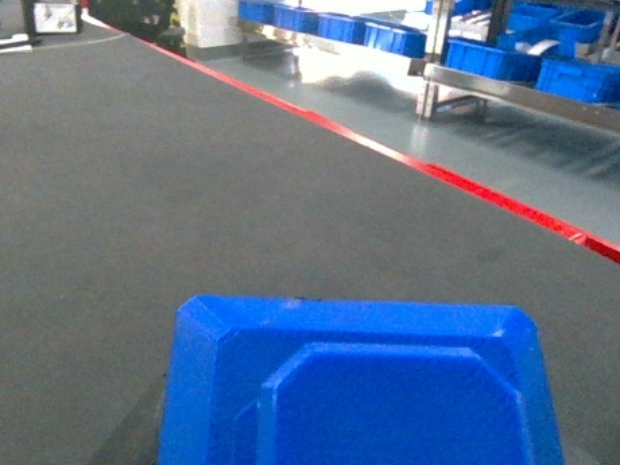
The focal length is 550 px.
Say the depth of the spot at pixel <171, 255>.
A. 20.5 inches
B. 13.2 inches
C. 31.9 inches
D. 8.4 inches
A

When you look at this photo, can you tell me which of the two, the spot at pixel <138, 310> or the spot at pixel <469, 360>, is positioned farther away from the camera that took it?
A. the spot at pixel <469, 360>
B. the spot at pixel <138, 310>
B

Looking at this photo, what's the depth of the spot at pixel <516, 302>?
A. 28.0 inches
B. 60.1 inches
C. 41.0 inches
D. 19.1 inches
D

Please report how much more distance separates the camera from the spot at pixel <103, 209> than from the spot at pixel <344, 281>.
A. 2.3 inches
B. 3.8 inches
B

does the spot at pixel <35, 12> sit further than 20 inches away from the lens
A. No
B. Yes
B

